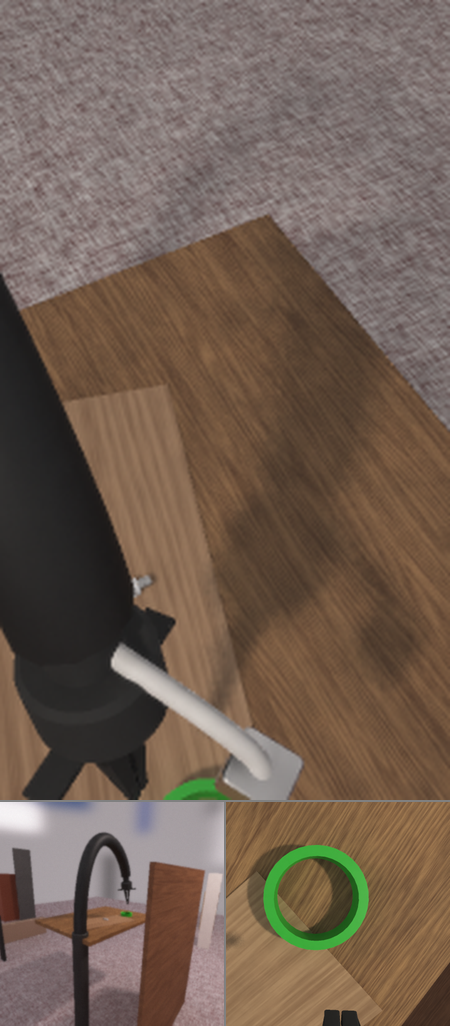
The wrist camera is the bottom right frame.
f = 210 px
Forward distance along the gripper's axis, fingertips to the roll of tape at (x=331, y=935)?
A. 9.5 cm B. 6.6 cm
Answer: A
